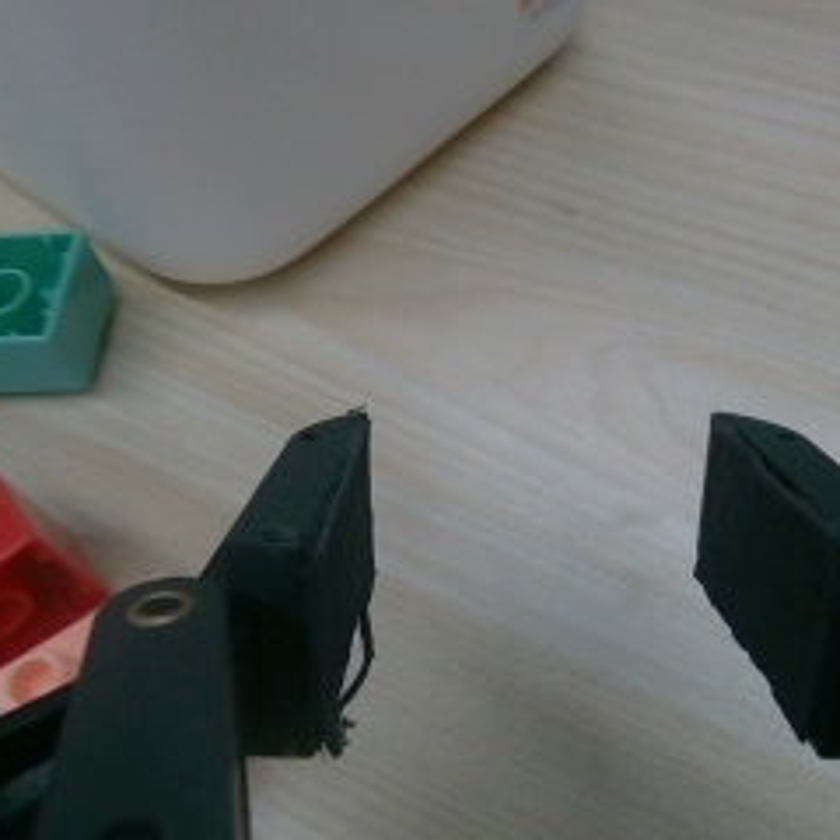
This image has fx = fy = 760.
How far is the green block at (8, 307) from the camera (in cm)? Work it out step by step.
Physical span ≈ 3.6 cm
Edge pixels: (8, 236), (8, 393)
Span in the image = 393 - 236 = 157 px
Distance from the camera = focal length · physical span / span in the image = 760 · 3.6 / 157 = 17.4 cm
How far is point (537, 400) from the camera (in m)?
0.17
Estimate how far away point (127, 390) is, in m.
0.17
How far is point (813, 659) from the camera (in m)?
0.07
